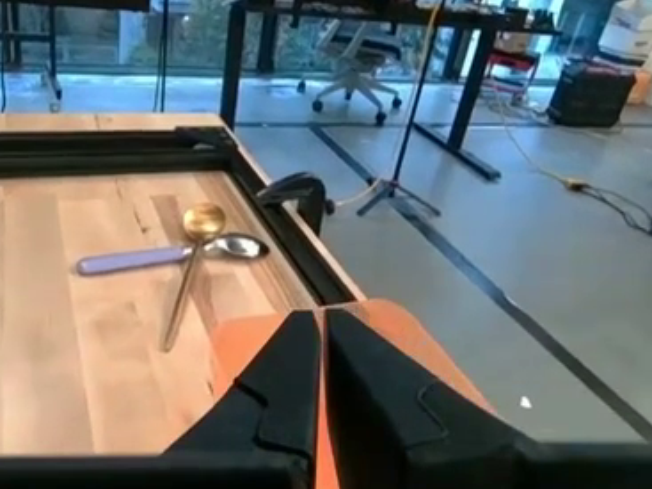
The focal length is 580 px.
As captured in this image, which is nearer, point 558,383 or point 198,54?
point 558,383

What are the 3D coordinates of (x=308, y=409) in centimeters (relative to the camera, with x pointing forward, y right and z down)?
(6.7, -0.2, 1.9)

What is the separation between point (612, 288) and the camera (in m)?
2.406

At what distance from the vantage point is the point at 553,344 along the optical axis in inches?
79.05

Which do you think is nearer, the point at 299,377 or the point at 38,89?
the point at 299,377

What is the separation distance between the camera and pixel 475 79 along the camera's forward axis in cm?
326.5

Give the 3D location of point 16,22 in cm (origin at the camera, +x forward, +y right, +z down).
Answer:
(305.3, -174.6, -125.5)

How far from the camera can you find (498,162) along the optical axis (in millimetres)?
3415

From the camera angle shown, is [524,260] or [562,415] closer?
[562,415]

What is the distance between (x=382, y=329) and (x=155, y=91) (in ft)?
10.608

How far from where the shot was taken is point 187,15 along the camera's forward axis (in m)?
3.329

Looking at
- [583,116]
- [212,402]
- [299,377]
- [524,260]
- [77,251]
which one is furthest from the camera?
[583,116]

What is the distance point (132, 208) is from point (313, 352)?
49.0 cm

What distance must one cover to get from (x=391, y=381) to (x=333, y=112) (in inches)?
143.24

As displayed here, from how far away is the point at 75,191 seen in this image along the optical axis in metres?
0.545

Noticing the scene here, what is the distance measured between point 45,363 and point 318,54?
3.490 metres

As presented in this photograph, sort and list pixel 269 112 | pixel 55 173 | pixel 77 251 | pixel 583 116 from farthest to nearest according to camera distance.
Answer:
1. pixel 583 116
2. pixel 269 112
3. pixel 55 173
4. pixel 77 251

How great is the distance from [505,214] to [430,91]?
1.522 m

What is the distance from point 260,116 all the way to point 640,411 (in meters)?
2.345

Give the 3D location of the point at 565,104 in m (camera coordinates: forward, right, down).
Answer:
(4.143, 1.639, -0.973)

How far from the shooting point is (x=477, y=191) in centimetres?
301.2

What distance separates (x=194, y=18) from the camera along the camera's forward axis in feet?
10.977

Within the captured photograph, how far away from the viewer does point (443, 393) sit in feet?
0.241
